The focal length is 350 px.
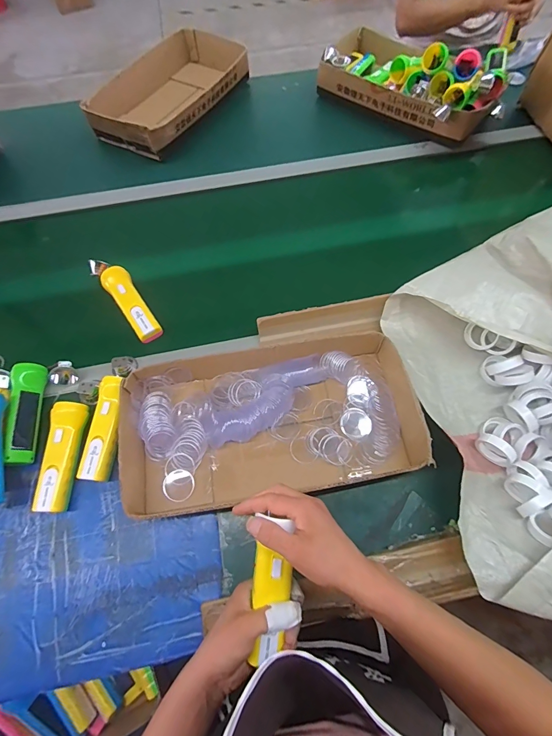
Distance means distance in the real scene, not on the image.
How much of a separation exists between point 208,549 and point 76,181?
920 millimetres

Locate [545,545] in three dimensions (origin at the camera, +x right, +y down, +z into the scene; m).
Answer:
(0.343, 0.227, 0.451)

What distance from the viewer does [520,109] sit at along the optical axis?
35.47 inches

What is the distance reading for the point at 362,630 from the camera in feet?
1.519

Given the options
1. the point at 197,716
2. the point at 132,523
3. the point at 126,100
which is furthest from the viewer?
the point at 126,100

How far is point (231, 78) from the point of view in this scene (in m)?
0.904

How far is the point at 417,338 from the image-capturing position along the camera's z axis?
0.604 m

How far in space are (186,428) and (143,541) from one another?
0.168 meters

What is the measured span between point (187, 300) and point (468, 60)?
82.3 centimetres

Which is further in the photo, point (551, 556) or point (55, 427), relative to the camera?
point (55, 427)

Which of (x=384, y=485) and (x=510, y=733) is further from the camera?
(x=384, y=485)

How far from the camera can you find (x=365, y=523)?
507 mm

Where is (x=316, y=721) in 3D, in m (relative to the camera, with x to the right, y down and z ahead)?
(0.039, 0.342, 0.343)

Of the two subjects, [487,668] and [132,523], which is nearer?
[487,668]

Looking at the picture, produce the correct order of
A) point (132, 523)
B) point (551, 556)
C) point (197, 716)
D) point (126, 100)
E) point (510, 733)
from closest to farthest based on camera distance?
point (510, 733)
point (197, 716)
point (551, 556)
point (132, 523)
point (126, 100)

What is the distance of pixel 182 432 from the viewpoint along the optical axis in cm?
54.3

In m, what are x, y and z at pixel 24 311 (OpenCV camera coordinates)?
(-0.517, -0.116, 0.728)

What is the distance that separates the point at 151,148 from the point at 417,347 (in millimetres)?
740

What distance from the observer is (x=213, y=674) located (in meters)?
0.365

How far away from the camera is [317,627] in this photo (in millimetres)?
463

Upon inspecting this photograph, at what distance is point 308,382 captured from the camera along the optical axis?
1.922 feet

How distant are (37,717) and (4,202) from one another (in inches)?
40.71

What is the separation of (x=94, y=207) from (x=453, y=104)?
83.8 cm
